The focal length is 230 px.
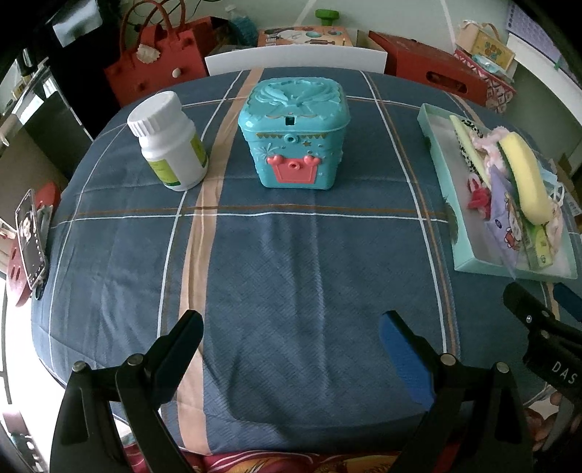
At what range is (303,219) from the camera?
0.191 metres

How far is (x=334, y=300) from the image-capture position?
6.23 inches

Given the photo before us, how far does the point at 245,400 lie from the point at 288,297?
8.5cm

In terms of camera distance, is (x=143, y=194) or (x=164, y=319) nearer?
(x=164, y=319)

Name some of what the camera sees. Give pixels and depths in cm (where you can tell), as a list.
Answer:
- tablecloth (291, 255): 17.7 cm
- red felt tote bag (155, 61)
- printed toy box (305, 37)
- white pill bottle (168, 142): 16.4 cm
- teal toy chest (294, 134): 14.3 cm

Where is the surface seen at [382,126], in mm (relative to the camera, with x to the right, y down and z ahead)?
(118, -145, 250)

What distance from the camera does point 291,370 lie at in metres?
0.136

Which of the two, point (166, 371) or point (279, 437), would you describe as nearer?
point (166, 371)

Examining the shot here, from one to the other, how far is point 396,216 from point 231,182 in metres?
0.162

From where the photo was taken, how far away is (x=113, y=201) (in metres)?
0.222

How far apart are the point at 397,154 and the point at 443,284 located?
5.95 inches

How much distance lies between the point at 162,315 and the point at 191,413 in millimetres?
86

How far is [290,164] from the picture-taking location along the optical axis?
0.565ft

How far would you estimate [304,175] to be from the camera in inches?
7.27

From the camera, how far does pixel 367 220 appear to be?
188 millimetres

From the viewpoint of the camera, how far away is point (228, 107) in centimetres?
28.4

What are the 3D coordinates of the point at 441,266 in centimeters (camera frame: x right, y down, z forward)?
(13.1, 2.4, 16.4)

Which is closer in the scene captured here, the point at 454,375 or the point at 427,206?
the point at 454,375
